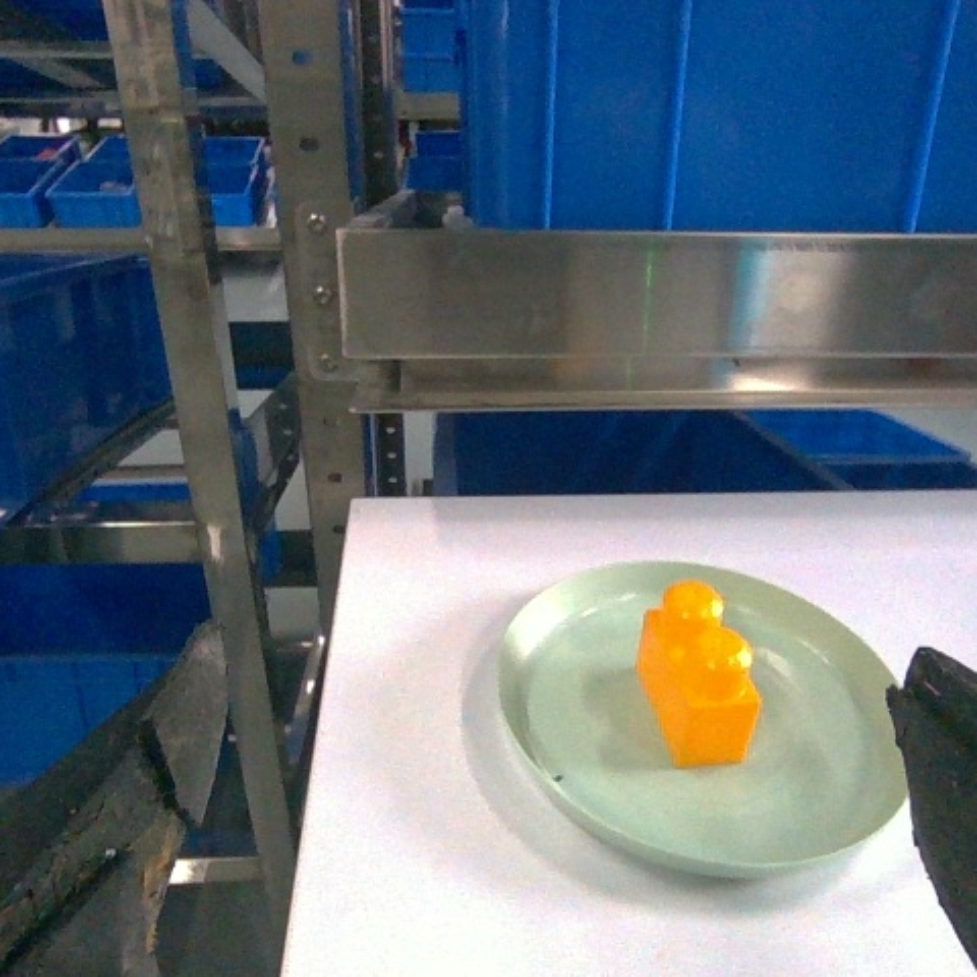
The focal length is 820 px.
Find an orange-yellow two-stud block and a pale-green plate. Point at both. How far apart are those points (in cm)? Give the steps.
Orange-yellow two-stud block: pixel (699, 672), depth ≈ 32.7 cm
Pale-green plate: pixel (548, 715), depth ≈ 35.6 cm
Gap in the image plane ≈ 6.3 cm
Depth gap = 35.6 − 32.7 = 2.9 cm
Straight-line distance = √(gap in the image plane² + depth gap²) = √(6.3² + 2.9²) = 6.9 cm
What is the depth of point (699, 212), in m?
0.43
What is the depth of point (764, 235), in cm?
43.1
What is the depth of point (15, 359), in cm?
59.5
